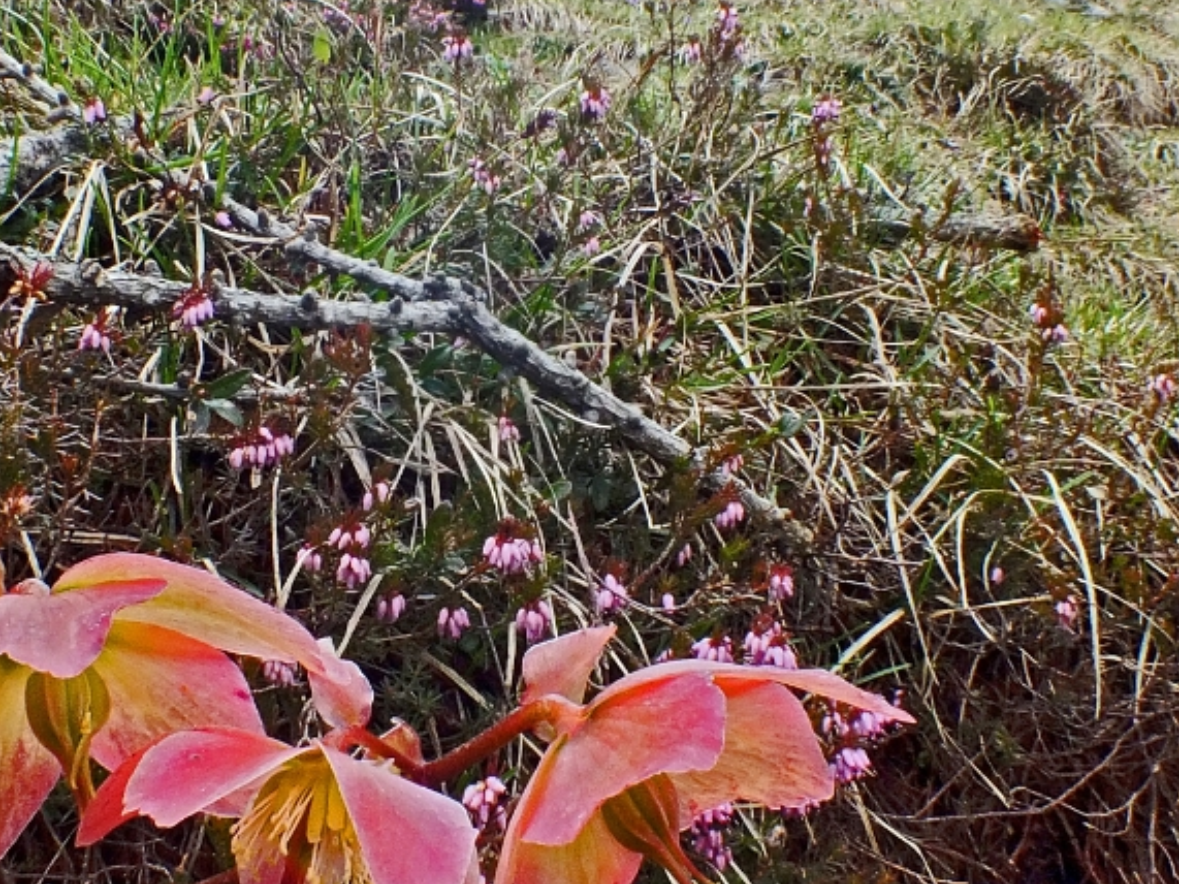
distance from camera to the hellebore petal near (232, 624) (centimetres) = 18.1
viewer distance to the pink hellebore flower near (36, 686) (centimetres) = 18.6
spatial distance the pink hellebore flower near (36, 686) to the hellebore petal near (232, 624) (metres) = 0.029
